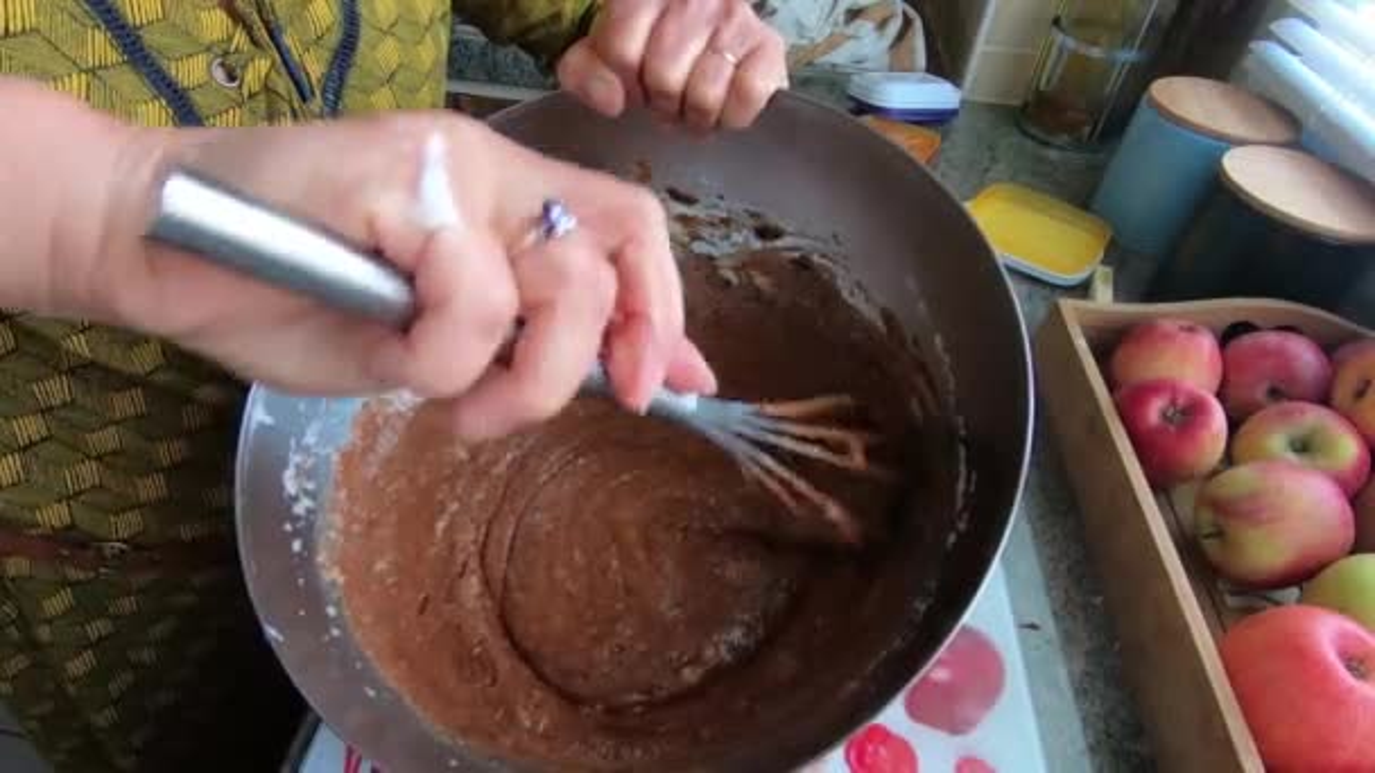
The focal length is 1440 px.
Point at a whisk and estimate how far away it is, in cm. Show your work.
Location: (392, 299)
Endpoints: (161, 204), (874, 468)
Size in the image = √((874 - 161)² + (468 - 204)²) = 760 px
Physical size ≈ 25.8 cm
Depth = focal length × physical size / size in the image = 1440 × 25.8 / 760 = 48.9 cm
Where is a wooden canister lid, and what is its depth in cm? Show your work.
Location: (1222, 111)
Endpoints: (1149, 89), (1296, 134)
Size in the image = √((1296 - 1149)² + (134 - 89)²) = 154 px
Physical size ≈ 9.8 cm
Depth = focal length × physical size / size in the image = 1440 × 9.8 / 154 = 91.6 cm
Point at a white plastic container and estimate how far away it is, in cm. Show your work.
Location: (905, 96)
Endpoints: (846, 89), (957, 102)
Size in the image = √((957 - 846)² + (102 - 89)²) = 112 px
Physical size ≈ 8.0 cm
Depth = focal length × physical size / size in the image = 1440 × 8.0 / 112 = 102.9 cm
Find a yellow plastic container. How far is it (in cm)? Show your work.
Location: (1041, 233)
Endpoints: (969, 202), (1102, 261)
Size in the image = √((1102 - 969)² + (261 - 202)²) = 145 px
Physical size ≈ 10.0 cm
Depth = focal length × physical size / size in the image = 1440 × 10.0 / 145 = 99.3 cm
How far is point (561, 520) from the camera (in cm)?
72.6
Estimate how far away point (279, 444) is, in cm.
65.3
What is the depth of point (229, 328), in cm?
52.8
